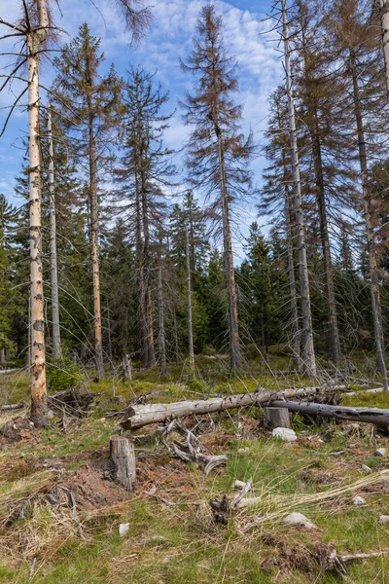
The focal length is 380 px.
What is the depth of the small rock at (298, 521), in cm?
323.8
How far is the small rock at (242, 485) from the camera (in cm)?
405.1
